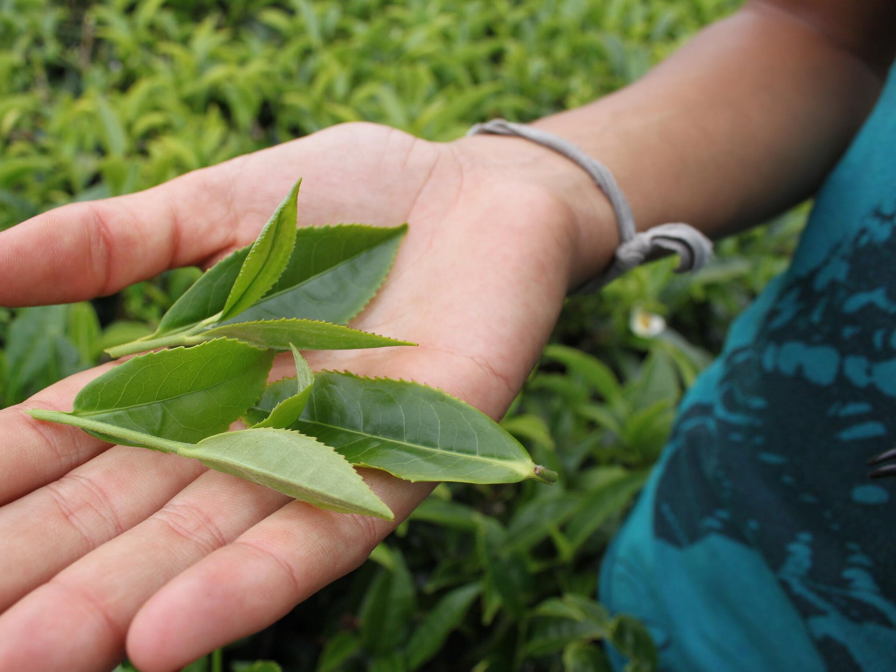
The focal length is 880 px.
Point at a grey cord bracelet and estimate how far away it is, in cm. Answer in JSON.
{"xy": [624, 215], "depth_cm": 28.0}
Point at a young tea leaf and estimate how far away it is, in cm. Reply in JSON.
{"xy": [256, 460], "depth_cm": 19.4}
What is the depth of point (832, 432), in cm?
24.3
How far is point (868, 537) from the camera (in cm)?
22.8
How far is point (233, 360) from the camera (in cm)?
21.6
